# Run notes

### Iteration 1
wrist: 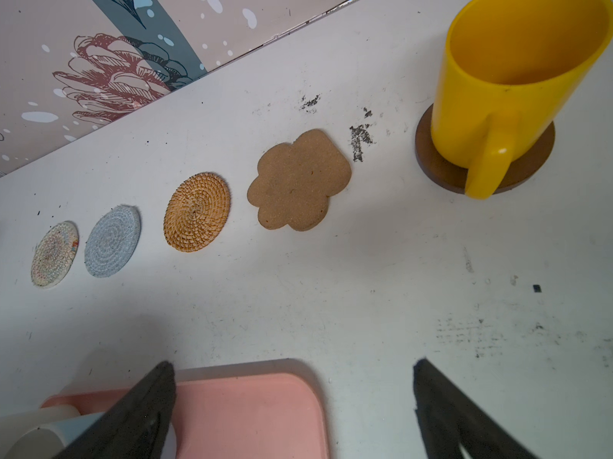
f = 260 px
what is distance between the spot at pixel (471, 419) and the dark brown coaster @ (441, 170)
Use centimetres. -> 22.3

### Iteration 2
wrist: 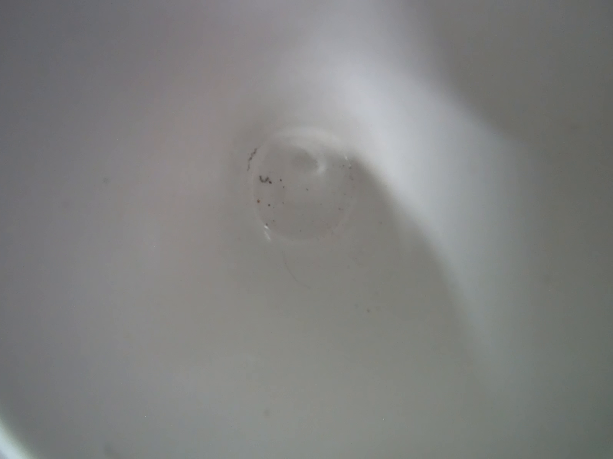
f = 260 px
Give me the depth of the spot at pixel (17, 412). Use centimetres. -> 4.8
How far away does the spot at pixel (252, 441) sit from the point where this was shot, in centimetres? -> 6.1

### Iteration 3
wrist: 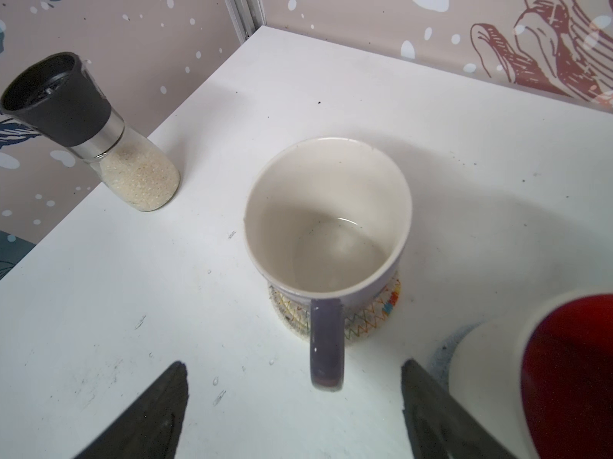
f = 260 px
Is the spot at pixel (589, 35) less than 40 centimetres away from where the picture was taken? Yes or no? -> Yes.
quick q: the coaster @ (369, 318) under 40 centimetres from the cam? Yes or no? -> Yes.
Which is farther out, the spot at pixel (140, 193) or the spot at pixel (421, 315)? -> spot at pixel (140, 193)
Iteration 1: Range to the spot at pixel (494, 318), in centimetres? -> 21.5
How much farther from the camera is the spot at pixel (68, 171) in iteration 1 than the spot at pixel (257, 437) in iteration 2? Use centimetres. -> 42.3
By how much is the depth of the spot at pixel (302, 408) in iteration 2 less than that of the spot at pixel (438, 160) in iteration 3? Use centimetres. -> 16.6
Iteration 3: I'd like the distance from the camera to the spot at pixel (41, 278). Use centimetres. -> 26.2
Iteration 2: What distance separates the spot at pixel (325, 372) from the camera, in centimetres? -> 8.0
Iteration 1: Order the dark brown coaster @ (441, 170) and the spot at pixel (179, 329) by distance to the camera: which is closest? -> dark brown coaster @ (441, 170)
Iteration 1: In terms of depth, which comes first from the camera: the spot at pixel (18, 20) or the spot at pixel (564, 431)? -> spot at pixel (564, 431)
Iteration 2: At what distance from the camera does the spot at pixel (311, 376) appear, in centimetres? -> 8.0
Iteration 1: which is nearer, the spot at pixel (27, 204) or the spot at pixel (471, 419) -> spot at pixel (471, 419)
